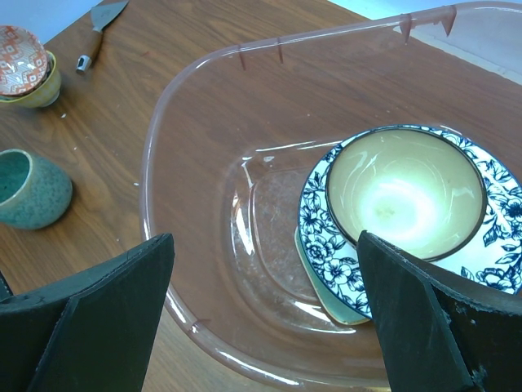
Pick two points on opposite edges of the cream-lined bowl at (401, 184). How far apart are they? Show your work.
Real size ≈ 12.7 cm
Opposite edges: (328, 174), (485, 208)
Apparent size = √((485 - 328)² + (208 - 174)²) = 161 px
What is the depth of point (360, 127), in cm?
45.9
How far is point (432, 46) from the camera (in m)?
0.342
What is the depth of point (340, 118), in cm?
47.1
